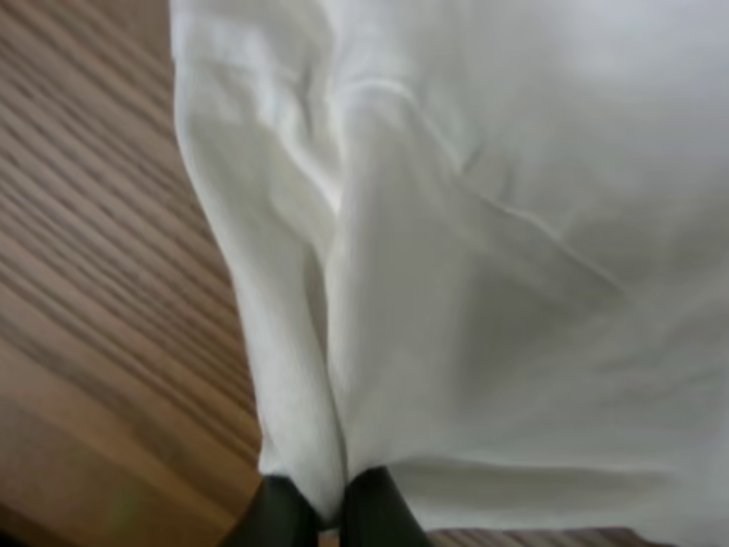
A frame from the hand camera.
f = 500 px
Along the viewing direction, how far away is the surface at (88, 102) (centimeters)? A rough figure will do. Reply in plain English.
The estimated depth of the surface at (88, 102) from the camera is 13 cm.

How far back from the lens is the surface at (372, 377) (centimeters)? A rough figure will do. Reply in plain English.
The surface at (372, 377) is at a depth of 14 cm.

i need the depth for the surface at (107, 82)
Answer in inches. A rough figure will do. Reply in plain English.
The camera sees the surface at (107, 82) at a depth of 5 in.

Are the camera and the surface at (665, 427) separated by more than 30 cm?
No

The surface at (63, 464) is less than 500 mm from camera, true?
Yes

